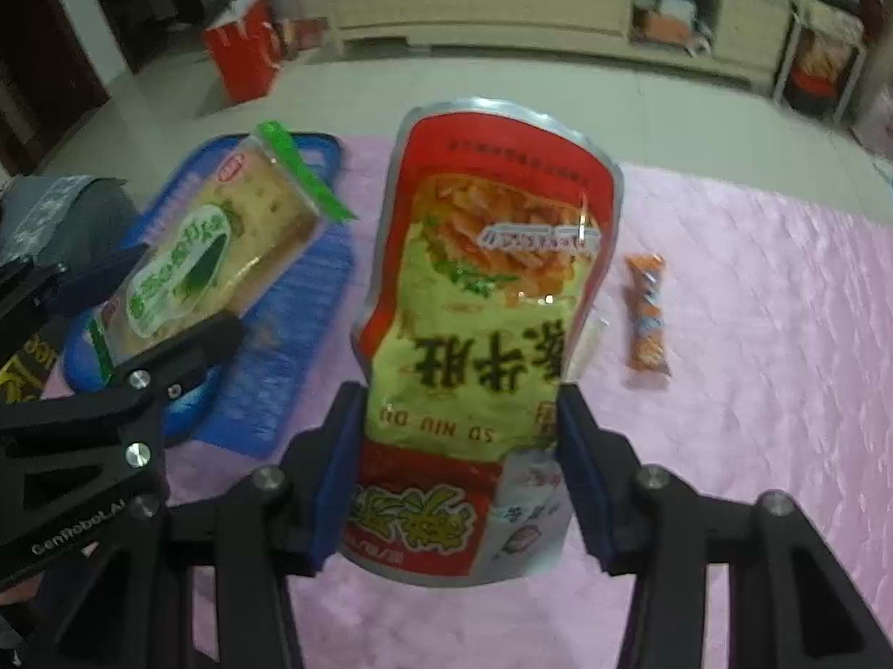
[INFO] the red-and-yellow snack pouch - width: 0.056 meters
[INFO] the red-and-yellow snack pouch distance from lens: 0.107 meters
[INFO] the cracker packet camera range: 0.143 meters
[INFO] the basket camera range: 0.332 meters
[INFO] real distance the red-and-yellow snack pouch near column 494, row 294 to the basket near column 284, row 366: 0.277 meters
